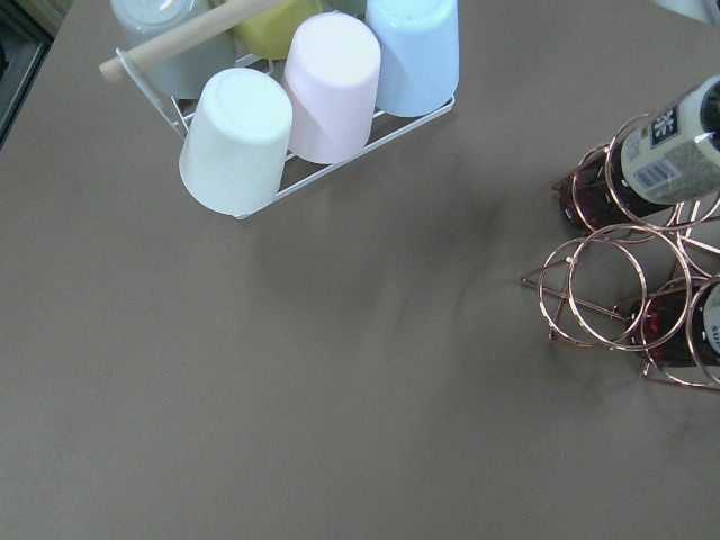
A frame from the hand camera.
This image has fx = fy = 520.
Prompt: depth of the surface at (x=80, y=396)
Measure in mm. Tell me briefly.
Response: From the lens, the surface at (x=80, y=396) is about 453 mm away.

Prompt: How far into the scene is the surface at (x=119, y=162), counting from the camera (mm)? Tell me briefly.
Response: In camera coordinates, the surface at (x=119, y=162) has a depth of 469 mm.

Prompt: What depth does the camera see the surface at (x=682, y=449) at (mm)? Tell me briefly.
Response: In this image, the depth of the surface at (x=682, y=449) is roughly 440 mm.

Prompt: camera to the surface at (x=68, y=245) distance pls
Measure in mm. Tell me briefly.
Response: The distance from the camera to the surface at (x=68, y=245) is 464 mm.

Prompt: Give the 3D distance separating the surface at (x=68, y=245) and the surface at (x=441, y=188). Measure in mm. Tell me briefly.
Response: Measured in 3D, the distance from the surface at (x=68, y=245) to the surface at (x=441, y=188) is 335 mm.

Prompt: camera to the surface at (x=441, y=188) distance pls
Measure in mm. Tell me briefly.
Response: The z-distance from the camera to the surface at (x=441, y=188) is 461 mm.

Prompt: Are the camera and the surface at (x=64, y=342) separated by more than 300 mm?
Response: yes

